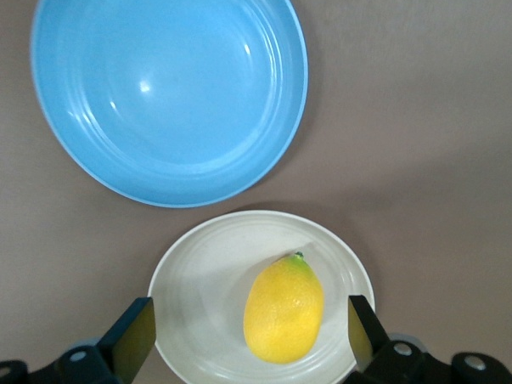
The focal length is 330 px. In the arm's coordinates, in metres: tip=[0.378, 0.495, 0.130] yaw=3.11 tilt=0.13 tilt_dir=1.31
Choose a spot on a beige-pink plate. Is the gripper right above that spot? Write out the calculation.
Beige-pink plate: pixel (195, 282)
Going straight down, the gripper lands at: (263, 219)
Offset right in the picture ≈ -0.063 m
Offset up in the picture ≈ -0.062 m
Picture right, in the arm's axes = (cos(yaw), sin(yaw)) = (cos(3.11), sin(3.11)) = (-1.000, 0.032)
Picture up, in the arm's axes = (-sin(yaw), cos(yaw)) = (-0.032, -1.000)
Move = offset right * picture right + offset up * picture up = -0.063 * (-1.000, 0.032) + (-0.062) * (-0.032, -1.000) = (0.065, 0.060) m
New position = tip + move = (0.378, 0.495) + (0.065, 0.060) = (0.443, 0.555) m
Distance to move = sqrt(0.065^2 + 0.060^2) = 0.088 m
Lined up (within 0.02 m)? 0.088 >= 0.02, so no
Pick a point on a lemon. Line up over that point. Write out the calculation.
Lemon: pixel (284, 310)
Going straight down, the gripper lands at: (263, 219)
Offset right in the picture ≈ 0.017 m
Offset up in the picture ≈ -0.054 m
Picture right, in the arm's axes = (cos(yaw), sin(yaw)) = (cos(3.11), sin(3.11)) = (-1.000, 0.032)
Picture up, in the arm's axes = (-sin(yaw), cos(yaw)) = (-0.032, -1.000)
Move = offset right * picture right + offset up * picture up = 0.017 * (-1.000, 0.032) + (-0.054) * (-0.032, -1.000) = (-0.015, 0.055) m
New position = tip + move = (0.378, 0.495) + (-0.015, 0.055) = (0.363, 0.550) m
Distance to move = sqrt((-0.015)^2 + 0.055^2) = 0.057 m
Lined up before the move (within 0.02 m)? 0.057 >= 0.02, so no
